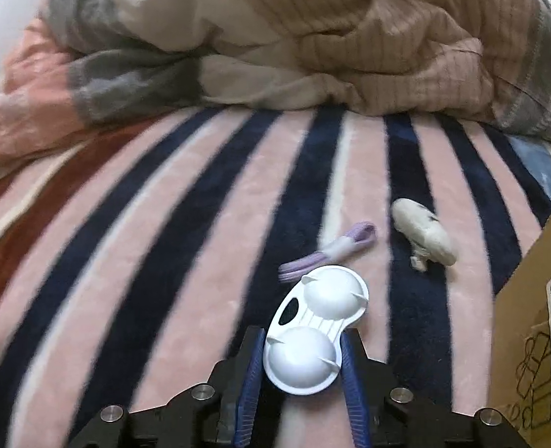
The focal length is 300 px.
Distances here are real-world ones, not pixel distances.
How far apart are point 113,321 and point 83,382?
0.128 ft

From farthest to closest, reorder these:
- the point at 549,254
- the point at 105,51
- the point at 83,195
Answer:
1. the point at 105,51
2. the point at 83,195
3. the point at 549,254

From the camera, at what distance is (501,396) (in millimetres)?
89

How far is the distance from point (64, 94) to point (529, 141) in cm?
56.2

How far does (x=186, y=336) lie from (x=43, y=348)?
0.09m

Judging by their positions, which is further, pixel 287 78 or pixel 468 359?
pixel 287 78

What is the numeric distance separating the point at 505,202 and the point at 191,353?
0.806 feet

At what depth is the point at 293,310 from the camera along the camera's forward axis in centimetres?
12.8

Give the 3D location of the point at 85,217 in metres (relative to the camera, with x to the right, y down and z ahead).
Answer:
(-0.145, -0.009, 0.201)

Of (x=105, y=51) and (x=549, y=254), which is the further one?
(x=105, y=51)

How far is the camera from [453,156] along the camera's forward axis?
241 mm

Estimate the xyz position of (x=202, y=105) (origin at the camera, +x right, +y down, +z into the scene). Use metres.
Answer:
(-0.091, -0.148, 0.350)

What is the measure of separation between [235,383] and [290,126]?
25.2cm

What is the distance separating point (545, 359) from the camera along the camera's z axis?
69 millimetres

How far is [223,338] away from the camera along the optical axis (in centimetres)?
13.7

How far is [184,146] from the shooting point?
0.27 meters

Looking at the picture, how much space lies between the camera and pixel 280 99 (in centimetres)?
31.5

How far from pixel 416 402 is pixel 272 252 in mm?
119

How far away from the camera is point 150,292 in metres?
0.16

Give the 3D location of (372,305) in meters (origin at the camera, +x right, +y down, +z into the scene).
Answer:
(0.049, 0.040, 0.144)

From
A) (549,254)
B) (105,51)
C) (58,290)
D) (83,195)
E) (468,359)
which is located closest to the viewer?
(549,254)

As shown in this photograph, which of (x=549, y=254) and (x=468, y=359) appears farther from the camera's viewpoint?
(x=468, y=359)

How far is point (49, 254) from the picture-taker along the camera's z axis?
6.93 inches
